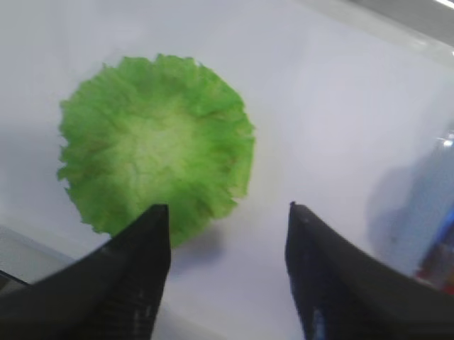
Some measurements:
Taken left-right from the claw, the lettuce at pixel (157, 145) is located 4.2 cm left.
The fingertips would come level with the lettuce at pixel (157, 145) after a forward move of 9.2 cm.
